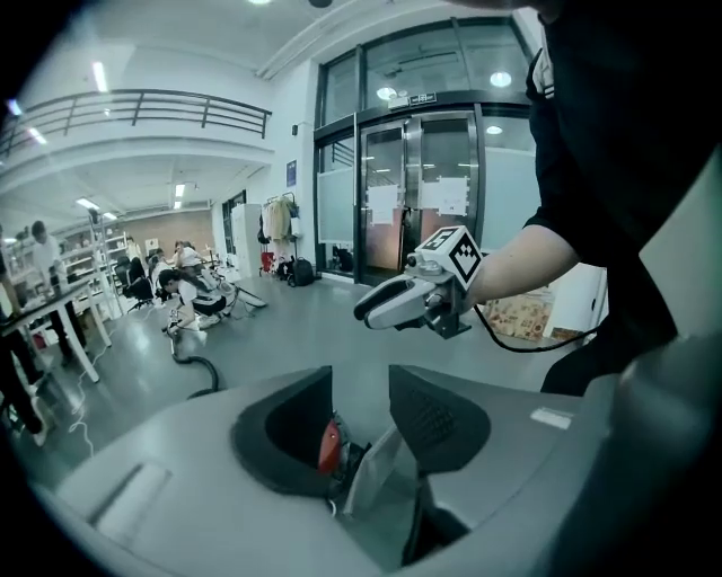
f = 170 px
the clothes rack located at (275, 220) ↔ the spot at pixel (410, 156) distance (meters): 2.14
